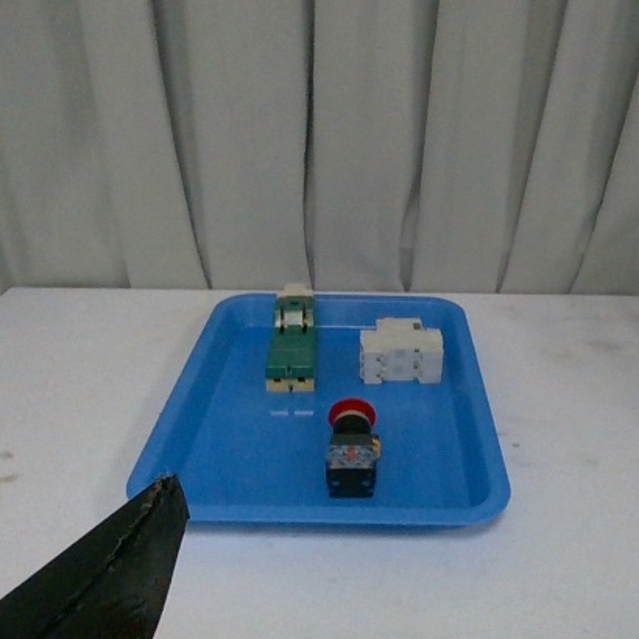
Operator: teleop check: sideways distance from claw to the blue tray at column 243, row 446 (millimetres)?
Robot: 114 millimetres to the left.
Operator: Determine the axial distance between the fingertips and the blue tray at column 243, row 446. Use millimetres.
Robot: Roughly 335 millimetres ahead of the tips.
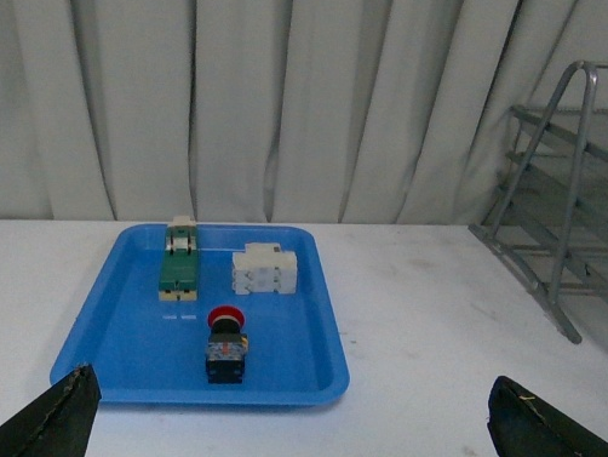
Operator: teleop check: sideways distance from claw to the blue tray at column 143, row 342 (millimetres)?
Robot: 114 millimetres to the left.
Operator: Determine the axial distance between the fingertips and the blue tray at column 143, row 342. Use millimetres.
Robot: Roughly 335 millimetres ahead of the tips.
